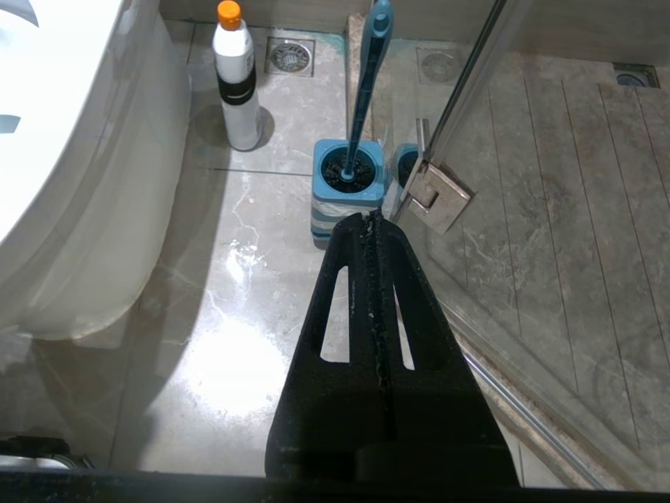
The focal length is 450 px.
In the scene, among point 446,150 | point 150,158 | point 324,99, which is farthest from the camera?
point 324,99

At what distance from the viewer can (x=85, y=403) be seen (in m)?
0.66

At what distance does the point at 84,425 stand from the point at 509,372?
0.63 metres

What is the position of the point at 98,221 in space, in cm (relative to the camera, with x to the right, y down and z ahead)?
(-26.6, -3.4, 49.9)

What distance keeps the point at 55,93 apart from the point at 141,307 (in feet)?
1.35

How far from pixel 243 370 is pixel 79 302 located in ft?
0.83

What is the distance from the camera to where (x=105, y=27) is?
0.41 metres

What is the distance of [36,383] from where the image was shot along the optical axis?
2.178 ft

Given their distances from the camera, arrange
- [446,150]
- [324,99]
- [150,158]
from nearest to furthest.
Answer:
[446,150], [150,158], [324,99]

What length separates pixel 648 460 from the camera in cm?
63.5

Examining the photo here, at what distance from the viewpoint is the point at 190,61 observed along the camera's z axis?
88.6 centimetres

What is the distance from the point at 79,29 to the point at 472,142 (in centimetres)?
38.0

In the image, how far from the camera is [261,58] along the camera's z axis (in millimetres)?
909

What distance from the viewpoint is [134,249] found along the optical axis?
2.108 feet

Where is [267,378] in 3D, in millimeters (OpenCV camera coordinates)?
(-102, 195, 685)

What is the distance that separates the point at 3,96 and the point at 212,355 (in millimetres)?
450

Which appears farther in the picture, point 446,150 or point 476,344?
point 476,344

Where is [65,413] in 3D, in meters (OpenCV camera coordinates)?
(-0.401, 0.240, 0.651)

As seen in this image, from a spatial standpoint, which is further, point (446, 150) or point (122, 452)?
point (122, 452)

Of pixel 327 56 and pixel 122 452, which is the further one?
pixel 327 56

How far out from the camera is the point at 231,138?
2.634 ft

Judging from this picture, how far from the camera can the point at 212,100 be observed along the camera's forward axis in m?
0.86

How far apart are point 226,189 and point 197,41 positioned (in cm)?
35.2
